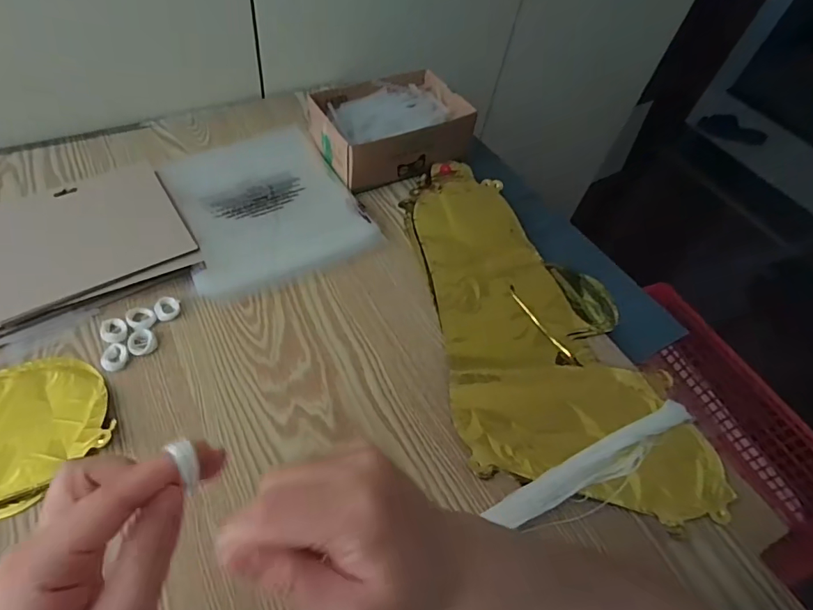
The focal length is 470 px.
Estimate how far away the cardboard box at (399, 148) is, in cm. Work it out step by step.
Edges: (314, 143), (476, 109)
Actual size ≈ 21.8 cm
Size in the image = √((476 − 314)² + (143 − 109)²) = 166 px
Distance = focal length × actual size ÷ size in the image = 470 × 21.8 ÷ 166 = 61.7 cm
